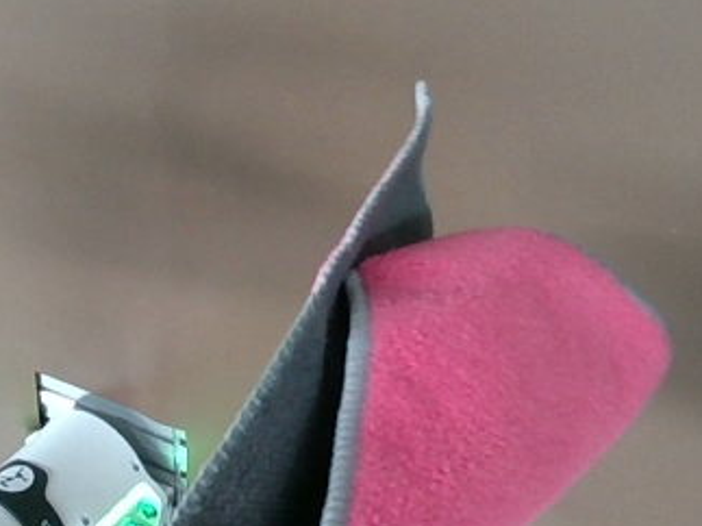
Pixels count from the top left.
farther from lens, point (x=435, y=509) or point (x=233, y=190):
Point (x=233, y=190).
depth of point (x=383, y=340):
189 mm.
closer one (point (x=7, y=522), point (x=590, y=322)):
Point (x=590, y=322).
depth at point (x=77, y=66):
693 mm.
